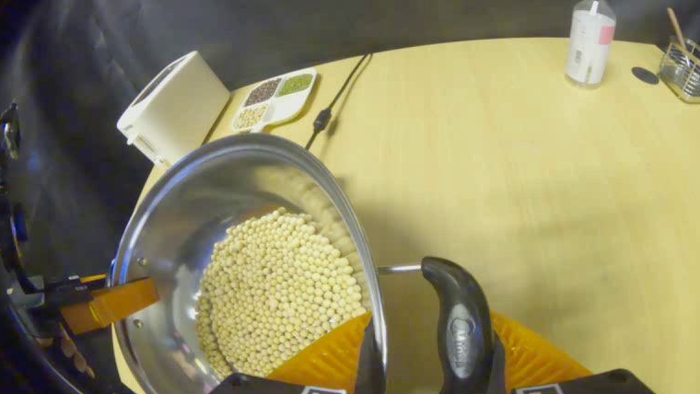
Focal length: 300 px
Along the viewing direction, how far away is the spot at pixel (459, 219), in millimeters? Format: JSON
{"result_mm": 288}
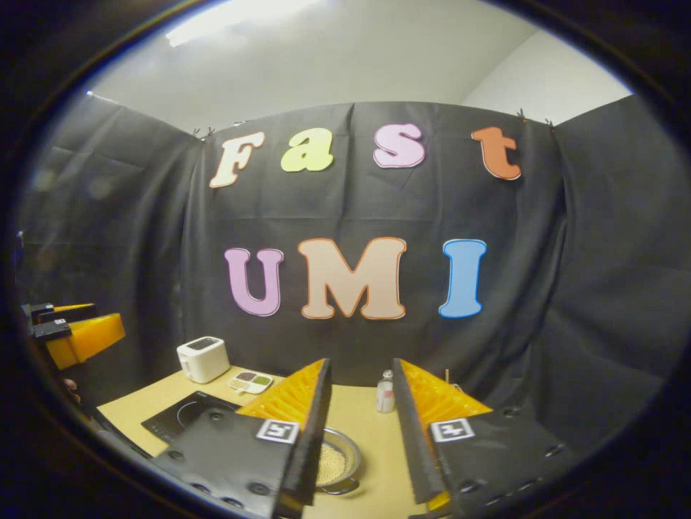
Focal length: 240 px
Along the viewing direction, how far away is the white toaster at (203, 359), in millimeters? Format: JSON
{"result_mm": 665}
